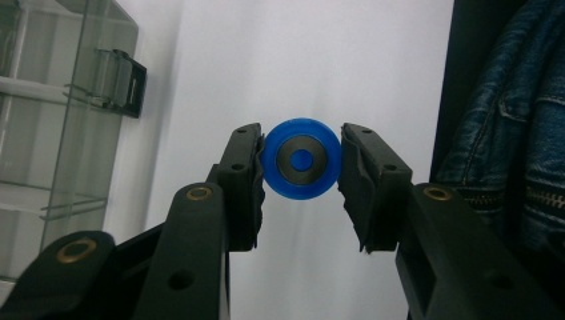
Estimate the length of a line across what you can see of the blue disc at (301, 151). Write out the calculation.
Physical size ≈ 2.7 cm
Opposite edges: (301, 119), (301, 199)
Size in pixels = 199 - 119 = 80 px
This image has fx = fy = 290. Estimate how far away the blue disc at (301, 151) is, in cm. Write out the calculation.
Depth = focal length × physical size / size in pixels = 290 × 2.7 / 80 = 9.8 cm
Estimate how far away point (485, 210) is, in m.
0.178
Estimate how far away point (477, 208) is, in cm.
18.0
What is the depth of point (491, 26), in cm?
22.2
